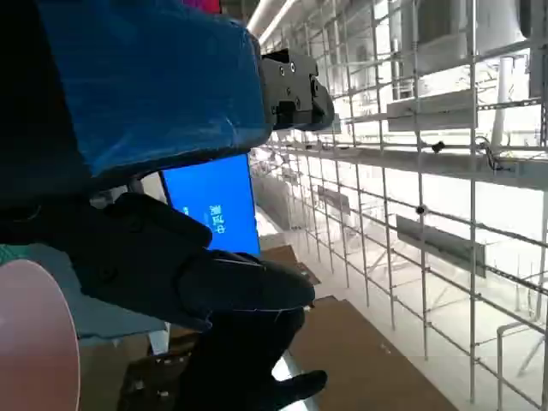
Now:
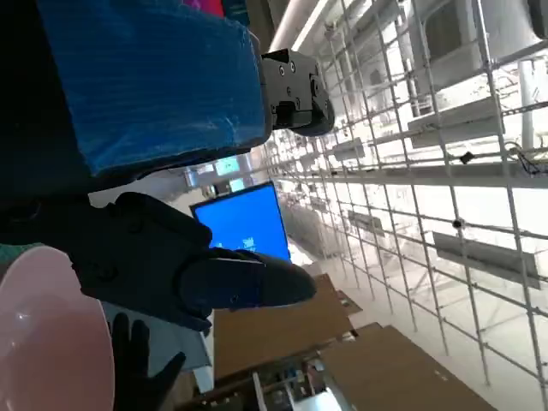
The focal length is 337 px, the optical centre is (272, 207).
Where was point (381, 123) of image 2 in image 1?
[361, 102]
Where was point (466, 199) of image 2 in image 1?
[431, 187]
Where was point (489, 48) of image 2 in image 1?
[476, 39]
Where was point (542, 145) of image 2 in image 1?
[509, 144]
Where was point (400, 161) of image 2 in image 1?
[374, 142]
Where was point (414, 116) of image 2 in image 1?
[394, 99]
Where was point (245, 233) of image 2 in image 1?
[212, 200]
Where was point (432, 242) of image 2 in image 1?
[394, 225]
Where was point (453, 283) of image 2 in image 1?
[408, 265]
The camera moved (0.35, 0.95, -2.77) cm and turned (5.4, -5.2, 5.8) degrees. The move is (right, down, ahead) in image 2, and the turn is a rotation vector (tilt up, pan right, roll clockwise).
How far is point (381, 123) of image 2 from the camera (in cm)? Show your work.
In image 1: (361, 102)
Lens distortion: small
Without the rotation = (361, 102) rotated by (-5.4, 5.2, -5.8) degrees = (382, 124)
Shift in x = 382 − 381 = 1 px, too small to triangulate
Depth ≈ 389.6 cm
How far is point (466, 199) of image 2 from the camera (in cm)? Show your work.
In image 1: (431, 187)
Lens distortion: small
Without the rotation = (431, 187) rotated by (-5.4, 5.2, -5.8) degrees = (468, 200)
Shift in x = 468 − 466 = 2 px, too small to triangulate
Depth ≈ 300.2 cm
